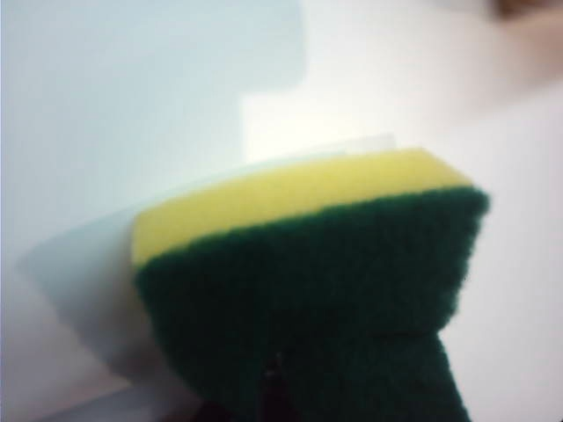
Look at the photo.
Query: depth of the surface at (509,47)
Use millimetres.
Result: 103 mm
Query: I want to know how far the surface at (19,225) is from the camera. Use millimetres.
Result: 67 mm
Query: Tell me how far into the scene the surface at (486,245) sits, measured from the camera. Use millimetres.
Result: 116 mm
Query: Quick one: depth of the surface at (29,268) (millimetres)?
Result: 69 mm
